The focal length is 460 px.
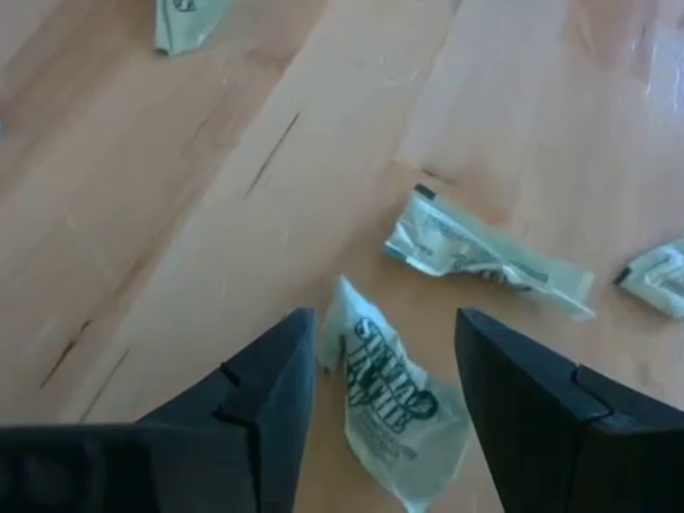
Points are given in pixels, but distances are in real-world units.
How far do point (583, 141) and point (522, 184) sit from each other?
3.7 cm

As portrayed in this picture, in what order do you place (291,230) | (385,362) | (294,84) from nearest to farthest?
(385,362) → (291,230) → (294,84)

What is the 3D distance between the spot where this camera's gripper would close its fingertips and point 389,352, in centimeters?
1.0

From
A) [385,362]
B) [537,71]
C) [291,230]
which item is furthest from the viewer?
[537,71]

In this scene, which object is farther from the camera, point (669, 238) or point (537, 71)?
point (537, 71)

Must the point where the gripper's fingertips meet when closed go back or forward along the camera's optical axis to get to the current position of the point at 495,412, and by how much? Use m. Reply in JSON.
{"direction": "back", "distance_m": 0.021}

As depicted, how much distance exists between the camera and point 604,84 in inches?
7.36

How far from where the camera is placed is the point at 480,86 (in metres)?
0.174

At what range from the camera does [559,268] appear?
14.0 cm

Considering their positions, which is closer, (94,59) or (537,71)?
(94,59)

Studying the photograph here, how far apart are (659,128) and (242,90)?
0.536 feet

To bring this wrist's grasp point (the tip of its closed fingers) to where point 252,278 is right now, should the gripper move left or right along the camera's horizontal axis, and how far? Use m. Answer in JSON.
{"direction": "left", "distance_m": 0.038}

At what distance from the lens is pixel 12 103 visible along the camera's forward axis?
0.447 ft

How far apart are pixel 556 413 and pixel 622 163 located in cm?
14.0

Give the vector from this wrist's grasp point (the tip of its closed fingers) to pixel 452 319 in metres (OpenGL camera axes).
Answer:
(0.019, 0.000, -0.025)

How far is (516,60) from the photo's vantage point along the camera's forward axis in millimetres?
183

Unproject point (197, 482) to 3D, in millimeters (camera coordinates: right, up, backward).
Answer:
(-13, -20, -42)

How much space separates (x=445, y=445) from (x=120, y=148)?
121 millimetres

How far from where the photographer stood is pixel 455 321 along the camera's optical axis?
13.4 centimetres

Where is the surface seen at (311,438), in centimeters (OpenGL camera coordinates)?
(-0.8, -4.5, -11.5)

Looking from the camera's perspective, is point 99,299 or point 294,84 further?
point 294,84

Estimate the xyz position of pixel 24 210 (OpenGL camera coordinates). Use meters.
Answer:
(-0.084, 0.012, -0.125)

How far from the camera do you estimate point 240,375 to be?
7.3 centimetres

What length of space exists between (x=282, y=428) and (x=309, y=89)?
0.120 metres

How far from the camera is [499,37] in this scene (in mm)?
187

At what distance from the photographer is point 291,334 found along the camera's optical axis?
90mm

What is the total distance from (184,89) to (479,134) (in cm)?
10.1
